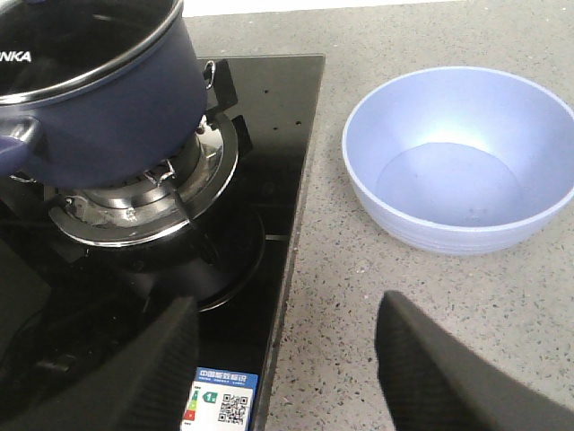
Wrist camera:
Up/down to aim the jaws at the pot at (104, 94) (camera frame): up
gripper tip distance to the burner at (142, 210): 282mm
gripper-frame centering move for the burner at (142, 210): 121mm left / 62mm down
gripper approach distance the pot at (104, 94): 170mm
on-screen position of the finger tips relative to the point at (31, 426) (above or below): above
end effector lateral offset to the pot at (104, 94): 108mm left
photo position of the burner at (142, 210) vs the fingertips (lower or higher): higher
